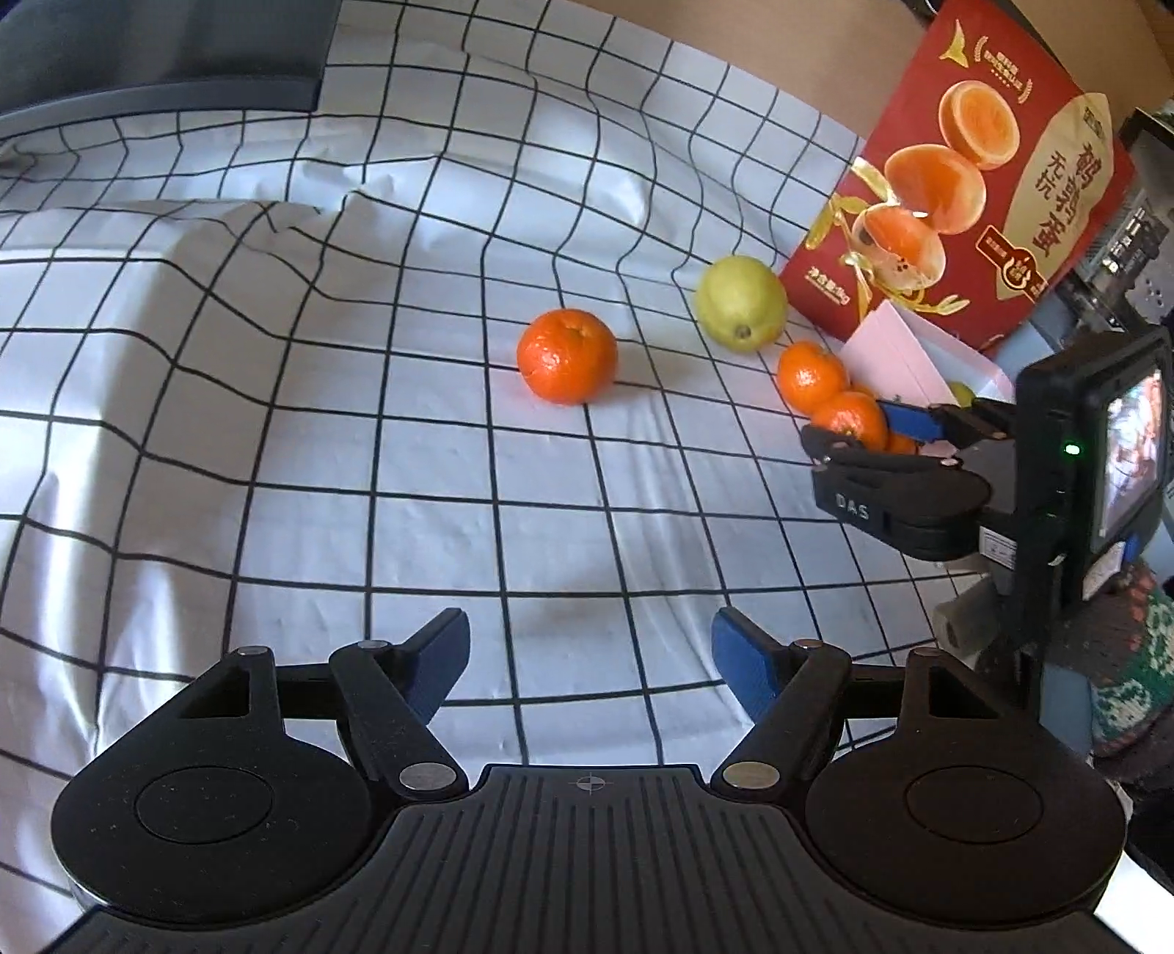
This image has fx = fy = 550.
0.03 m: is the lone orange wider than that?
Yes
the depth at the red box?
The camera is 0.296 m from the red box.
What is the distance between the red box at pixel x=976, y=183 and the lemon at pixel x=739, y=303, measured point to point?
About 0.246 m apart.
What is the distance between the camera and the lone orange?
Around 0.230 m.
